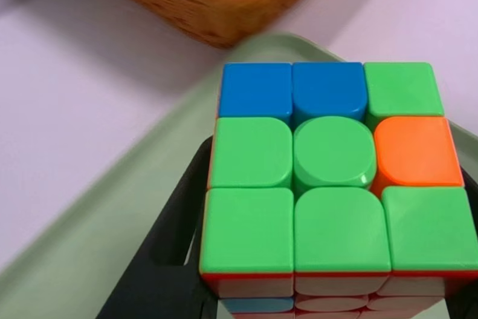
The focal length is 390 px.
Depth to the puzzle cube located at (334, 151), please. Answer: About 9.2 centimetres.
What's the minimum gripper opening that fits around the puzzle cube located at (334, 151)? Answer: About 1.9 centimetres.
